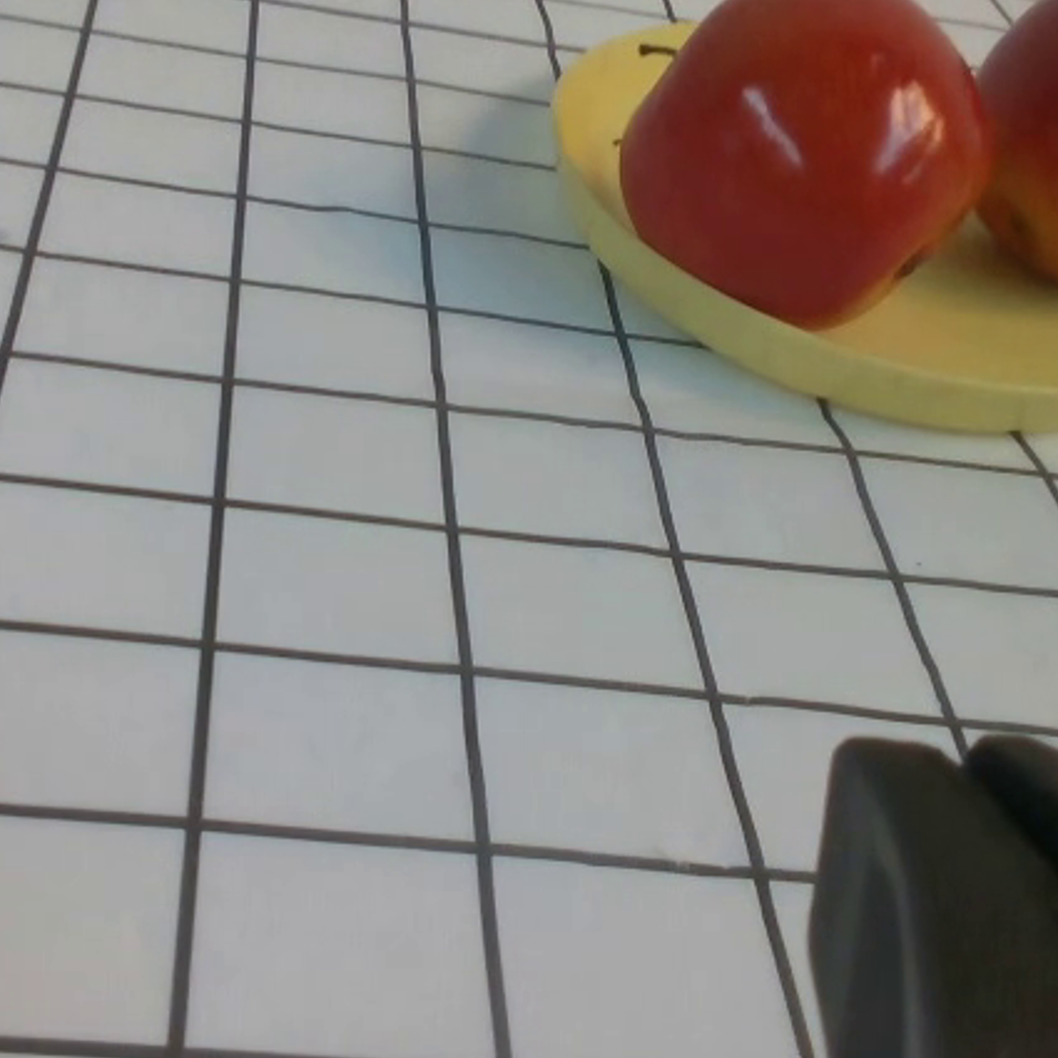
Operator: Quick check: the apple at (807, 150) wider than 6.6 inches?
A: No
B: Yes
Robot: A
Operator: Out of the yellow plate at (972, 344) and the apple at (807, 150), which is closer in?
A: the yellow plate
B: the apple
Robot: B
